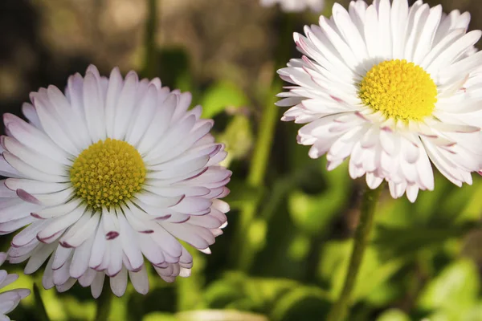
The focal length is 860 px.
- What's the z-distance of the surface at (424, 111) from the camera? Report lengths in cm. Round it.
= 12
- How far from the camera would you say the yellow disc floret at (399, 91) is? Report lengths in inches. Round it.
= 5
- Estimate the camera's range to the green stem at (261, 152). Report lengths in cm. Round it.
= 15
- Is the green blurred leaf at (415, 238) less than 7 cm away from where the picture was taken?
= no
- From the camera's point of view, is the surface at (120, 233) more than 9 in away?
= no
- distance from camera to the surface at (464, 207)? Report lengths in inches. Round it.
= 6
